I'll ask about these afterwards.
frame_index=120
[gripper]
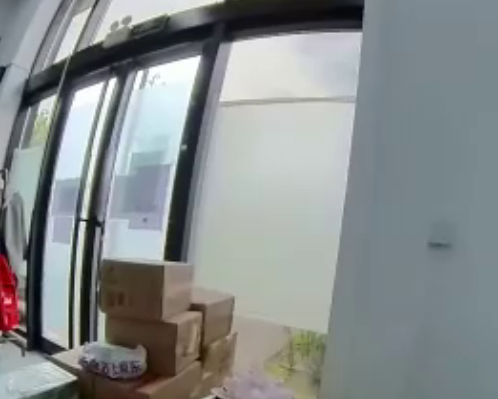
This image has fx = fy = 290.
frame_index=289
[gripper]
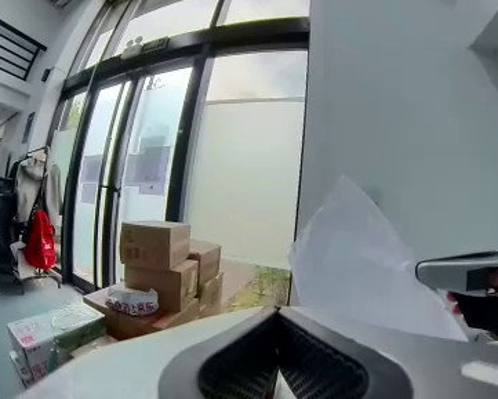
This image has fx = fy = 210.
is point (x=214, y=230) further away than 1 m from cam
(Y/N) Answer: Y
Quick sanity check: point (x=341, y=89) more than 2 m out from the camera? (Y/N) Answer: N
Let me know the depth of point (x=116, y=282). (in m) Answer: 1.73
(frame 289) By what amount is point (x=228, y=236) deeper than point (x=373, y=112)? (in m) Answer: 0.50
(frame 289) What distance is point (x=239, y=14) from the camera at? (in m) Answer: 1.70
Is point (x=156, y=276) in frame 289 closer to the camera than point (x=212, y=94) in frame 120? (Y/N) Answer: Y
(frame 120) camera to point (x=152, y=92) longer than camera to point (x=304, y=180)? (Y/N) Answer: Y
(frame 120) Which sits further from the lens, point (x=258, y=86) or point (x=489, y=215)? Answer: point (x=258, y=86)
